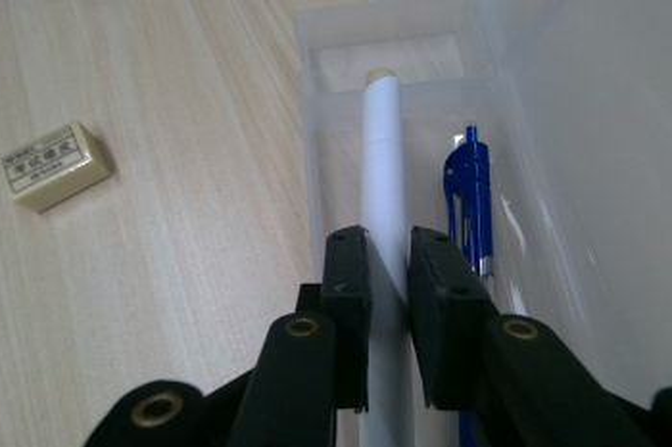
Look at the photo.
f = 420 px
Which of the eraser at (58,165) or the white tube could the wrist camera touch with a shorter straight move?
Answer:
The white tube
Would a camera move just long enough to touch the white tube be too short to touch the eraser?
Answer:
Yes
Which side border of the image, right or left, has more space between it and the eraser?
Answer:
Right
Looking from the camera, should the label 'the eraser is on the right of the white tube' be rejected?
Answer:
Yes
